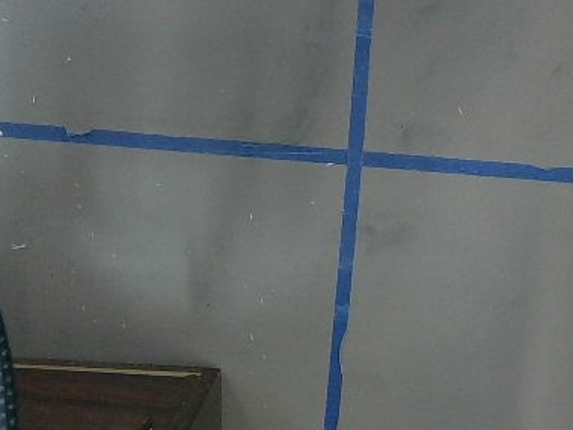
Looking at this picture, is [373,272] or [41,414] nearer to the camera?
[41,414]

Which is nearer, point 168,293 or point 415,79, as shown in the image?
point 415,79

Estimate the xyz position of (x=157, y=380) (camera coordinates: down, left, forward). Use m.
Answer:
(0.111, 0.086, 0.471)

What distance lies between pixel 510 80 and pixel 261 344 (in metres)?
0.24

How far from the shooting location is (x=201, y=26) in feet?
1.50

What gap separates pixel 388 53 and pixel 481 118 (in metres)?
0.07

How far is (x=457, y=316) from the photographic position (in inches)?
18.47

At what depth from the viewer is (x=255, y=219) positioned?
473 mm

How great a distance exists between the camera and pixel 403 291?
1.543ft

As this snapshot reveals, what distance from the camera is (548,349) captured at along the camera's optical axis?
0.47 meters

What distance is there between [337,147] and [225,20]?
105mm

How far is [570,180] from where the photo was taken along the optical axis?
0.45 m

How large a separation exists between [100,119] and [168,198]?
0.07 meters

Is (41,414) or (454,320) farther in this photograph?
(454,320)

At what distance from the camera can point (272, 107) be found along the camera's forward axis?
46.0 centimetres

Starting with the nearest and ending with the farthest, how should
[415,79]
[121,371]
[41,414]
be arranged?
[41,414], [415,79], [121,371]

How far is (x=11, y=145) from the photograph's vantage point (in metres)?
0.48

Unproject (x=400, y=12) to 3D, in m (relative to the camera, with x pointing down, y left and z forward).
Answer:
(-0.126, -0.072, 0.442)

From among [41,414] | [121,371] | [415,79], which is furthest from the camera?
[121,371]

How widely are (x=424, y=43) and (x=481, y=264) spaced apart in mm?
150

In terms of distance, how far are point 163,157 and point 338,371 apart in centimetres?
18.8

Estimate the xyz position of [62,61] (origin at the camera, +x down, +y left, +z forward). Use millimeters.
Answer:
(-98, 142, 469)

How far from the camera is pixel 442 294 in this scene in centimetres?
46.8
